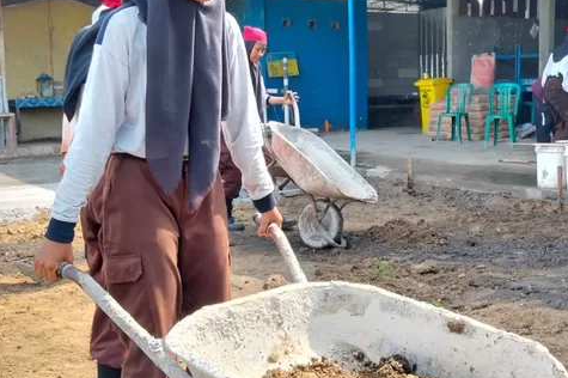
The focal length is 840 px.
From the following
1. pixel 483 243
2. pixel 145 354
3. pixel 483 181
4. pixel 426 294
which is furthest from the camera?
pixel 483 181

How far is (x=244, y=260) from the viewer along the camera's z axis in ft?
20.8

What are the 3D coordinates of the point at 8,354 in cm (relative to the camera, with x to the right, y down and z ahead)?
(-138, 84, 435)

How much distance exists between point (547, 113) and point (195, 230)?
8238mm

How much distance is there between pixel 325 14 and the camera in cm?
1579

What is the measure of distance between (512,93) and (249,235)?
6.57m

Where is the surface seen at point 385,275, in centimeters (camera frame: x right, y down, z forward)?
(69, 59, 566)

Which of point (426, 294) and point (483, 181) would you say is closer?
point (426, 294)

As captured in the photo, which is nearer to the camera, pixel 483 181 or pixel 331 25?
pixel 483 181

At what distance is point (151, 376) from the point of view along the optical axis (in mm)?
2598

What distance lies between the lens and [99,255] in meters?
3.04

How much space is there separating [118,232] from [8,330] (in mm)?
2457

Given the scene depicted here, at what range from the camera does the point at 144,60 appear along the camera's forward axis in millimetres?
2583

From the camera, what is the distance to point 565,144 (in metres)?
7.55

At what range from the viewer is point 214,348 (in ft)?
8.02

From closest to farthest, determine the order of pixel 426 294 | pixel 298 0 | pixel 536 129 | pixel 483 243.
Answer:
pixel 426 294, pixel 483 243, pixel 536 129, pixel 298 0

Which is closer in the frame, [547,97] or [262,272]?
[262,272]

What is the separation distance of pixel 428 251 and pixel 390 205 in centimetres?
211

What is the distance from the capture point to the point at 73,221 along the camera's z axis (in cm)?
259

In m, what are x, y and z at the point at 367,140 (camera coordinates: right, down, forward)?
(1.36, -0.79, 13.55)

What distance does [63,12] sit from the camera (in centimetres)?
1501

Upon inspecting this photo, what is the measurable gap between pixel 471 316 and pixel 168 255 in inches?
98.5

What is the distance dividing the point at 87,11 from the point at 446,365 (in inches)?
549
